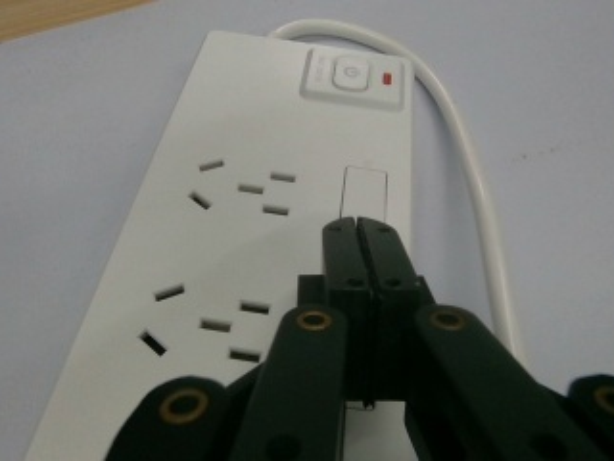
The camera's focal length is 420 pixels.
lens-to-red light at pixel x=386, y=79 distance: 0.158 m
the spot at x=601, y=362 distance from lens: 0.134 m
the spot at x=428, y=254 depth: 0.151 m
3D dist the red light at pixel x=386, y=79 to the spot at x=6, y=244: 0.148 m
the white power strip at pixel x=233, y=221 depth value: 0.124 m
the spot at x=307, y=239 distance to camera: 0.122 m
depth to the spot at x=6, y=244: 0.144 m
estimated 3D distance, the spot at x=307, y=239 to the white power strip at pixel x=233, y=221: 0.023 m
